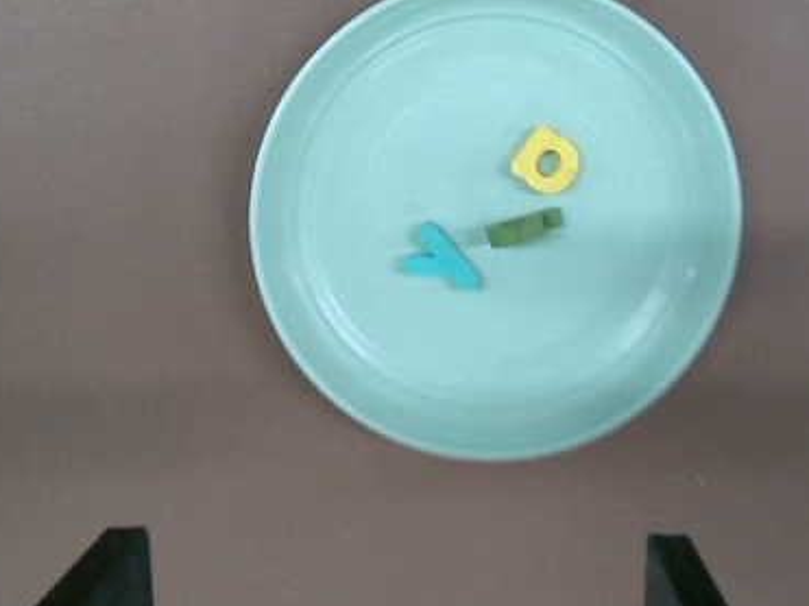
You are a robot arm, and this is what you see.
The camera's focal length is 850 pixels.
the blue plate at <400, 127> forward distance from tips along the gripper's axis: 19.6 centimeters
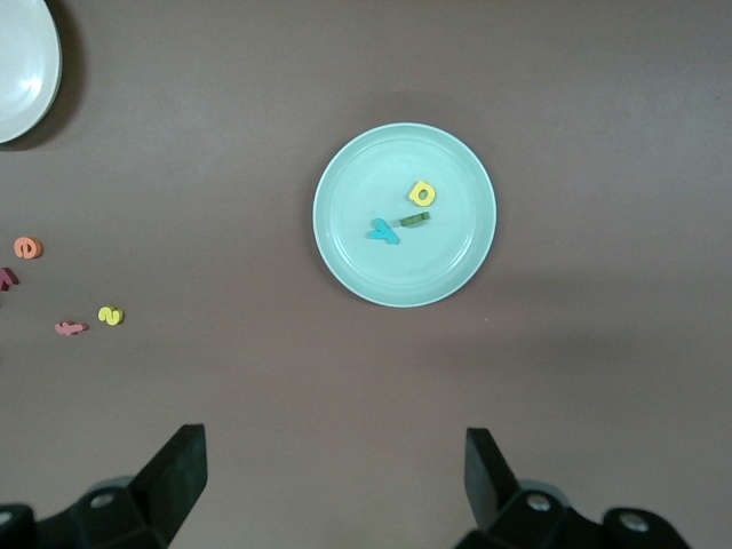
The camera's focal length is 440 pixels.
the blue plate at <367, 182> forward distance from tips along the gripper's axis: 34.2 centimeters
